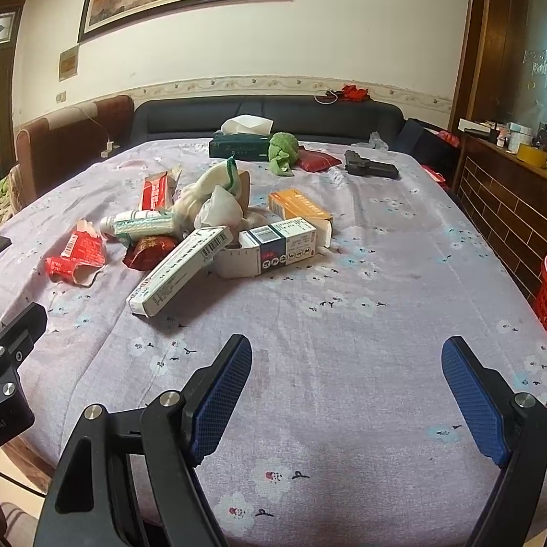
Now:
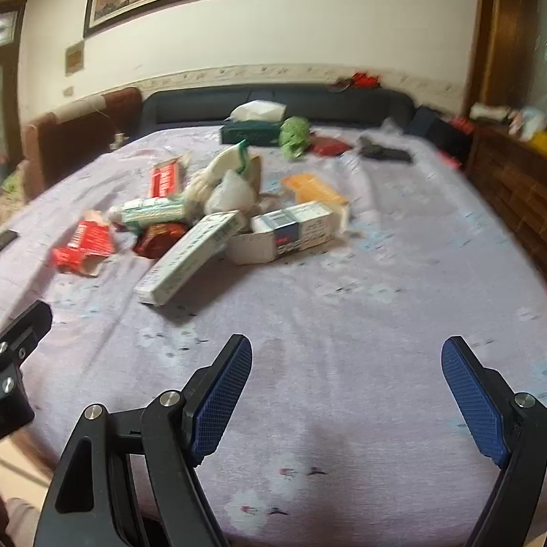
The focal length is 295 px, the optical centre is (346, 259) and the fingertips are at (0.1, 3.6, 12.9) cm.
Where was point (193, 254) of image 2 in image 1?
[183, 267]
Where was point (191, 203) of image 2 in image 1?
[181, 217]
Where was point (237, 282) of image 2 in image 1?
[224, 295]
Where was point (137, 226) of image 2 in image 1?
[129, 238]
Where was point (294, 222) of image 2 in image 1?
[280, 238]
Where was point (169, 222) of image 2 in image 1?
[159, 236]
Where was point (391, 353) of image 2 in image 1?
[372, 365]
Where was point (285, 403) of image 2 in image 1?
[270, 412]
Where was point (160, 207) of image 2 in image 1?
[151, 220]
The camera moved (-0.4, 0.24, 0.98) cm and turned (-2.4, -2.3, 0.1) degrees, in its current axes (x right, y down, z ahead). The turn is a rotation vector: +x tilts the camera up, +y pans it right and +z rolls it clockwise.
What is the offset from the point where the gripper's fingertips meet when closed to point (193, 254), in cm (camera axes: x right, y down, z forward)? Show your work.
Match in image 1: (183, 267)
Lens distortion: too large to triangulate
Depth by eye ≈ 21.1 cm
Right of the camera ≈ -12.1 cm
Down from the camera ≈ -0.4 cm
Offset = (right, down, depth) - fingertips = (-12.1, -0.4, 21.1) - (0.1, 3.6, 12.9) = (-12.2, -4.0, 8.2) cm
Between the fingers? no
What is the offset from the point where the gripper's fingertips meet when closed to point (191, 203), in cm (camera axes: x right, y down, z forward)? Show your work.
Match in image 1: (181, 217)
Lens distortion: too large to triangulate
Depth by eye ≈ 27.4 cm
Right of the camera ≈ -16.2 cm
Down from the camera ≈ -5.9 cm
Offset = (right, down, depth) - fingertips = (-16.2, -5.9, 27.4) - (0.1, 3.6, 12.9) = (-16.3, -9.5, 14.5) cm
Between the fingers? no
